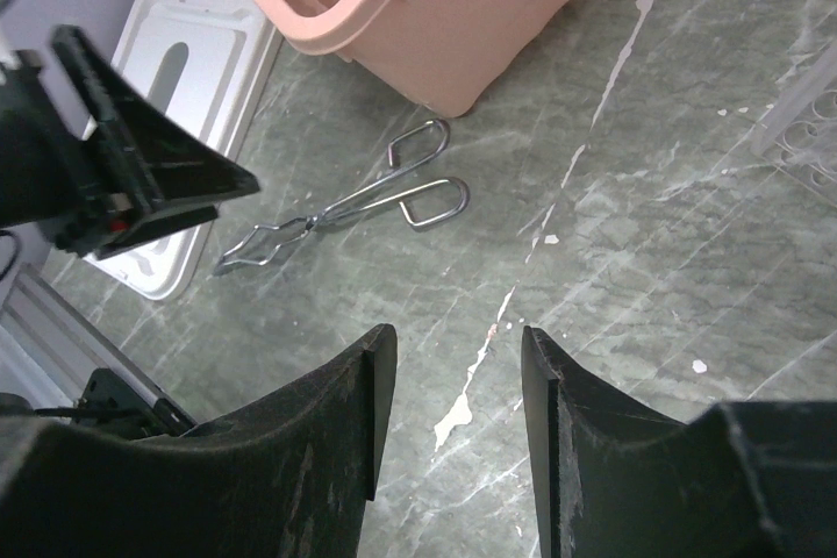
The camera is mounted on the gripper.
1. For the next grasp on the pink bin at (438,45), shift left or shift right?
left
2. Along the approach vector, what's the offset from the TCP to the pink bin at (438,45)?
approximately 18.9 cm
